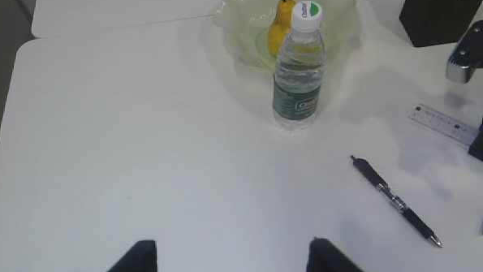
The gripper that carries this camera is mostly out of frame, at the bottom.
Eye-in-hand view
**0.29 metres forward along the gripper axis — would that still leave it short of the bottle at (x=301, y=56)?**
Yes

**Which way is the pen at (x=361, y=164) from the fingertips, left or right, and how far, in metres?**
To be in line with the pen at (x=361, y=164), the fingertips should slide 0.171 metres right.

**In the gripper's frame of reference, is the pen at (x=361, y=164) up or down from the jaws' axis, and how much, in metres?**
The gripper's vertical error to the pen at (x=361, y=164), expressed in its own frame, is 0.112 metres down.

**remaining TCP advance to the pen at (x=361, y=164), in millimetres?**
In the gripper's forward direction, the gap from the tips to the pen at (x=361, y=164) measures 376 millimetres.

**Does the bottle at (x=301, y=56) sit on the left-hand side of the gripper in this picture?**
No

